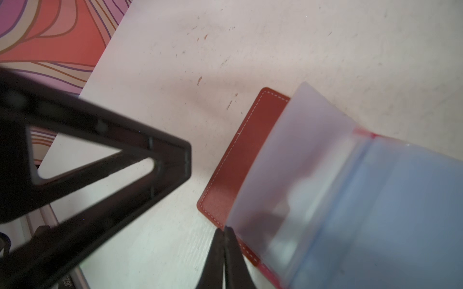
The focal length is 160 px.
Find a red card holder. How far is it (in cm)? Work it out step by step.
Pixel: (214, 205)
Edge pixels: (208, 218), (274, 90)
Size in the image = √((274 - 208)² + (218 - 90)²) = 144 px
True size ≈ 11.1 cm
Distance = focal length · true size / size in the image = 160 · 11.1 / 144 = 12.3 cm
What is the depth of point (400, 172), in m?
0.082
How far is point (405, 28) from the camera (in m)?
0.109
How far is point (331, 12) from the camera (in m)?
0.138
